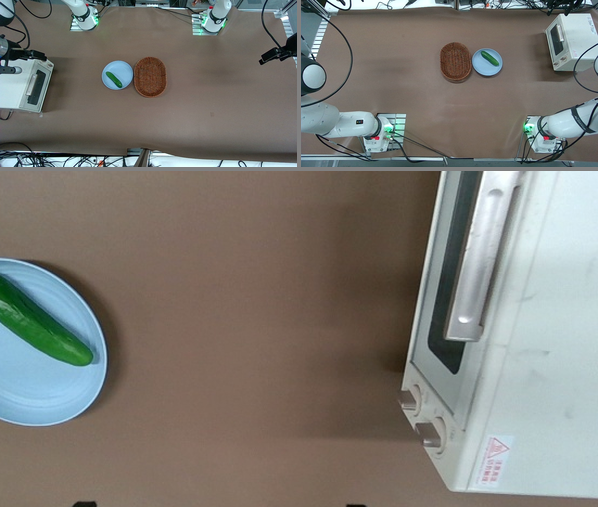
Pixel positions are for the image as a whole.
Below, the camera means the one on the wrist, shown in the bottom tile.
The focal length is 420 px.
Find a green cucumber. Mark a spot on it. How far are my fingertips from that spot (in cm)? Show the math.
Where the fingertips would meet: at (229, 504), depth ≈ 15.5 cm
Green cucumber: at (31, 317), depth ≈ 49.5 cm
Ahead = object depth - fingertip depth = 49.5 - 15.5 = 34.0 cm
Right of the fingertips ≈ -25.6 cm
Down from the fingertips ≈ -10.5 cm
Total distance = √(ahead² + right² + down²) = √(34.0² + (-25.6)² + (-10.5)²) = 43.8 cm
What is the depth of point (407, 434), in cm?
59.9
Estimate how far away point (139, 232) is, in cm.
48.9
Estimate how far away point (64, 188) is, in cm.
47.0
